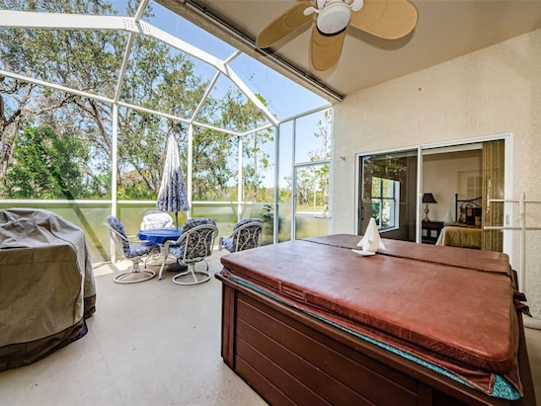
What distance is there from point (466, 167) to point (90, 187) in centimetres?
639

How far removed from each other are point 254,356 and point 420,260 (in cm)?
140

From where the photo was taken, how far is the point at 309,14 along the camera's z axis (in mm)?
1841

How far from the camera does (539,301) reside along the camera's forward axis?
2875 mm

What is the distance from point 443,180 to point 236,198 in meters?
4.44

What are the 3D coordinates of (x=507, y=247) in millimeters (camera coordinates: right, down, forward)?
(2829, 534, 3124)

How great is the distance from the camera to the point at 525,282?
9.66ft

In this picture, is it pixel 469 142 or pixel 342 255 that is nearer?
pixel 342 255

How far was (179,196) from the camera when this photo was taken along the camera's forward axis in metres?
4.09

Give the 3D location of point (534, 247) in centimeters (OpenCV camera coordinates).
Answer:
(291, 49, 291)

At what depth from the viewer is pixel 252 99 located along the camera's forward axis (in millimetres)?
5062

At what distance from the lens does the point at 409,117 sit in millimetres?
3784

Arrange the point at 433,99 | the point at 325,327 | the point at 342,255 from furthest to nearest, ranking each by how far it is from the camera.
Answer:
the point at 433,99 → the point at 342,255 → the point at 325,327

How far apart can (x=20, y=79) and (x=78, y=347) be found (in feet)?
13.3

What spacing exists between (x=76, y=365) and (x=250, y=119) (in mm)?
5365

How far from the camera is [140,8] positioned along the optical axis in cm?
291

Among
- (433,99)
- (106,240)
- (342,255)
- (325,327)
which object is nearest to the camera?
(325,327)

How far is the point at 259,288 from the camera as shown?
147cm

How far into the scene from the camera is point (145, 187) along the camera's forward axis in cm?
498

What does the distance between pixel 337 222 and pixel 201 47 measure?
3.80 metres

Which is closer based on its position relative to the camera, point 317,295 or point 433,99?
point 317,295

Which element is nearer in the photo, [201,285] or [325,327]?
[325,327]

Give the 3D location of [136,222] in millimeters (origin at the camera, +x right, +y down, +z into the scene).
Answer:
(-2698, 397, 4678)
